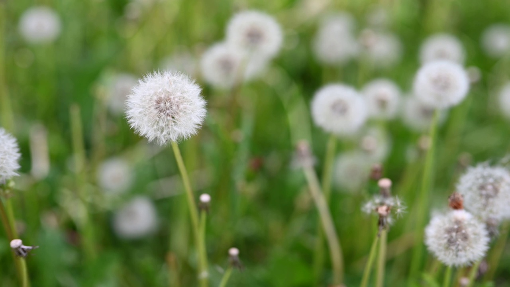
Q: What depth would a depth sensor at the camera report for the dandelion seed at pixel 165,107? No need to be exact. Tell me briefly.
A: Somewhere near 436 millimetres.
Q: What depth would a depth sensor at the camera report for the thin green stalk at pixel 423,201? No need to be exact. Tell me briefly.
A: Somewhere near 557 millimetres.
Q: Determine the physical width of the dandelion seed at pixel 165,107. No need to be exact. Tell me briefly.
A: I'd estimate 45 millimetres.
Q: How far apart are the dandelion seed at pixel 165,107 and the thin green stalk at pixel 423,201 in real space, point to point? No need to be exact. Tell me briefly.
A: About 224 millimetres, straight-line.
